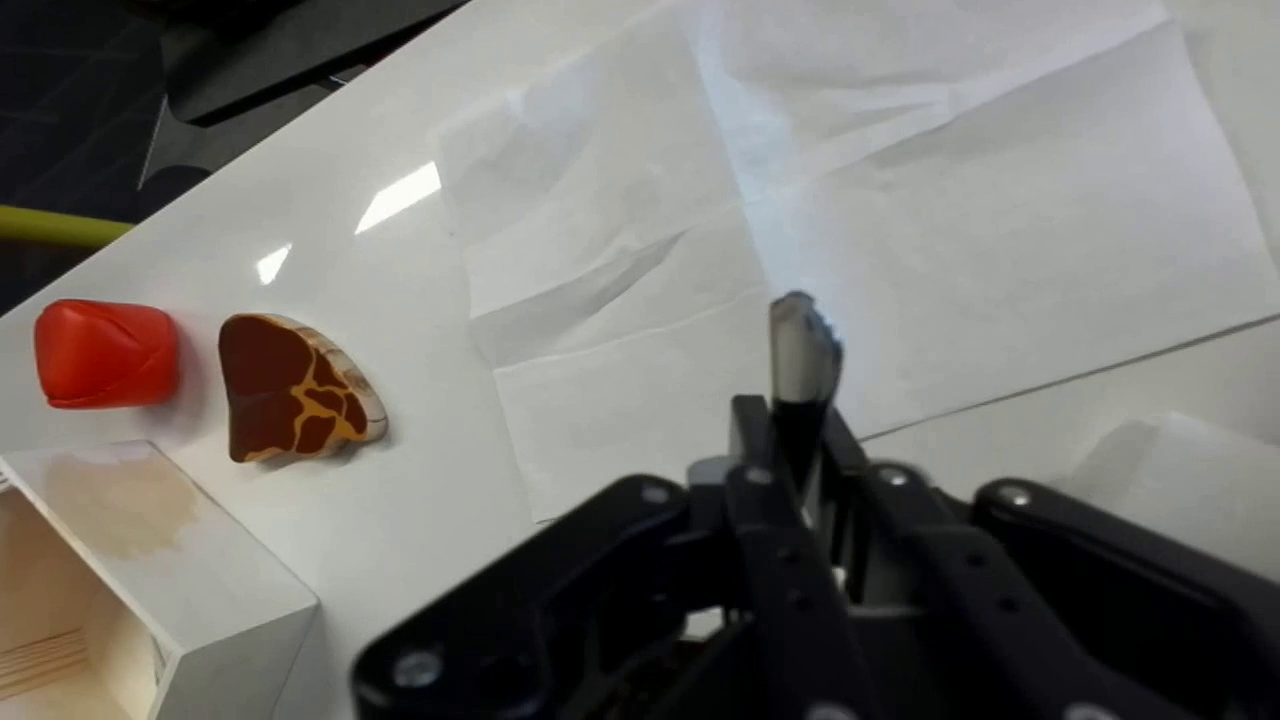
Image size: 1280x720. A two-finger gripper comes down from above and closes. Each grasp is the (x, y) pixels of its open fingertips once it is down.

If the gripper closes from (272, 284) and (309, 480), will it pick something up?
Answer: Yes

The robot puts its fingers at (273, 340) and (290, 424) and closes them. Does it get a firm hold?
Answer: No

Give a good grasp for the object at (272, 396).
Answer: [[296, 287], [315, 478]]

